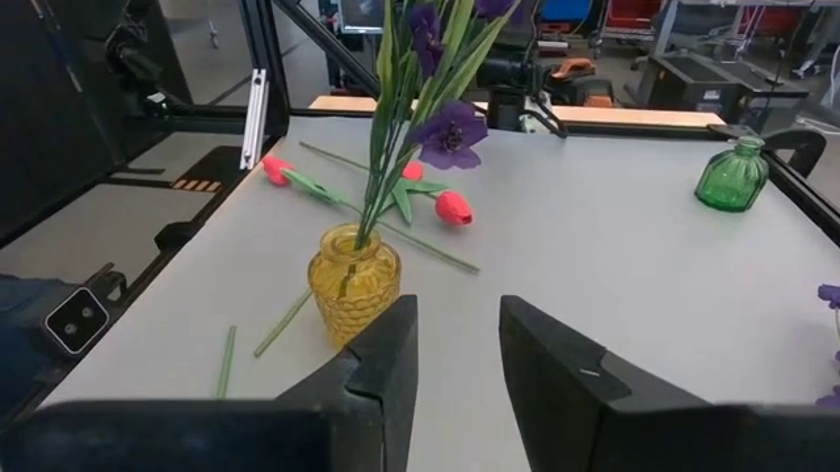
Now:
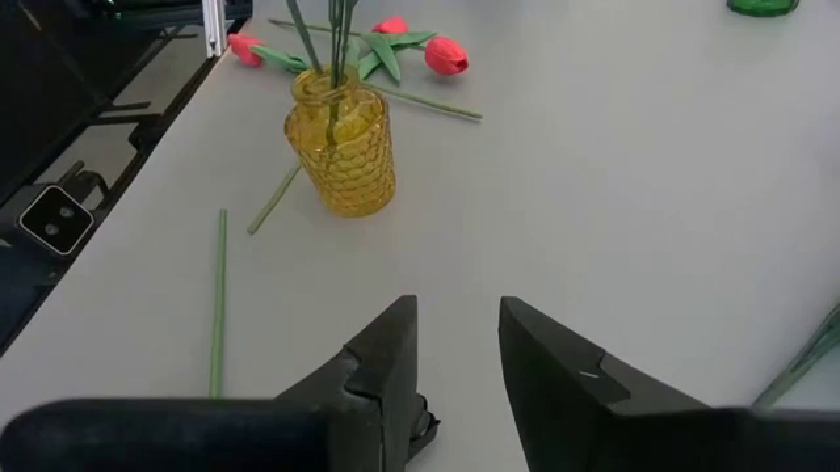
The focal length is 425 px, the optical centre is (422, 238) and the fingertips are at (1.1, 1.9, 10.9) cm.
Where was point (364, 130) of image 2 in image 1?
[377, 287]
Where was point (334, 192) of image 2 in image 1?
[340, 332]
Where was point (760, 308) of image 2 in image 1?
out of view
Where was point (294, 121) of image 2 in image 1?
[317, 265]
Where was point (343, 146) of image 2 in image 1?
[357, 299]
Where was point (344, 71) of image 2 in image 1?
[369, 235]
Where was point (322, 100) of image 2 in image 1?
[345, 260]
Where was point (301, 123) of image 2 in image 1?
[322, 268]
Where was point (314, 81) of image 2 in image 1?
[341, 239]
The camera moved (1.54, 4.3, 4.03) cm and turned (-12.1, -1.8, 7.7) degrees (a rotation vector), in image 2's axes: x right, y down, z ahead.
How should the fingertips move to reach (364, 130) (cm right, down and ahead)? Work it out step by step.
Same point in image 1: (377, 287)
Lens distortion: small
Without the rotation = (377, 287) rotated by (12.1, 1.8, -7.7) degrees = (391, 202)
Shift in y = 202 − 130 = 72 px
Pixels from centre = 202 − 238 = -36 px
Depth = (focal length × move down − pixels from centre × move ahead) / shift = (425 × 4.3 − (-36) × 4.03) / 72 = (1827.5 − (-145.08)) / 72 = 1972.58 / 72 = 27.4 cm
Right of the camera = (x − centre x) × depth / focal length = (364 − 422) × 27.4 / 425 = -3.7 cm
Down from the camera = (y − centre y) × depth / focal length = (130 − 238) × 27.4 / 425 = -7.0 cm
Offset = (right, down, depth) − fingertips = (-3.7, -7.0, 27.4) − (1.1, 1.9, 10.9) = (-4.8, -8.9, 16.5) cm
If I closed now, would that point be between the fingertips? no
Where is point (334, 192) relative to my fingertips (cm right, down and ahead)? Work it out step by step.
Same point in image 1: (340, 332)
Lens distortion: small
Without the rotation = (340, 332) rotated by (12.1, 1.8, -7.7) degrees = (363, 250)
Shift in y = 250 − 192 = 58 px
Pixels from centre = 250 − 238 = 12 px
Depth = (focal length × move down − pixels from centre × move ahead) / shift = (425 × 4.3 − 12 × 4.03) / 58 = (1827.5 − 48.36) / 58 = 1779.14 / 58 = 30.7 cm
Right of the camera = (x − centre x) × depth / focal length = (334 − 422) × 30.7 / 425 = -6.4 cm
Down from the camera = (y − centre y) × depth / focal length = (192 − 238) × 30.7 / 425 = -3.3 cm
Offset = (right, down, depth) − fingertips = (-6.4, -3.3, 30.7) − (1.1, 1.9, 10.9) = (-7.5, -5.2, 19.8) cm
If I closed now, would that point be between the fingertips? no
